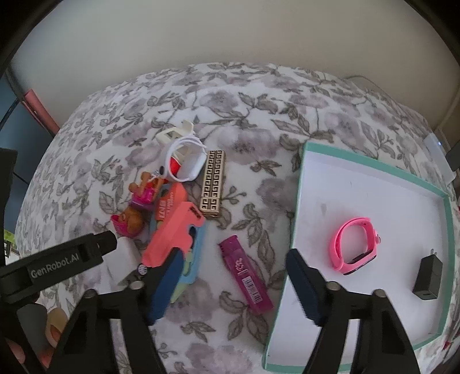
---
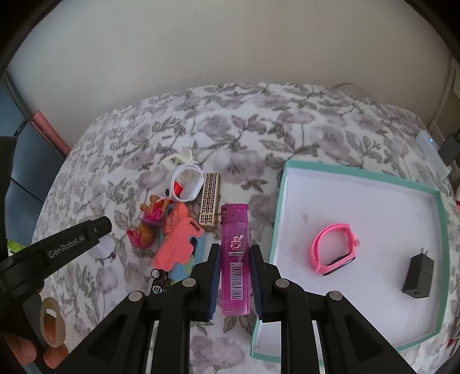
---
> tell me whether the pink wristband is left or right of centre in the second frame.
right
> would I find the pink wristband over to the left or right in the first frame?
right
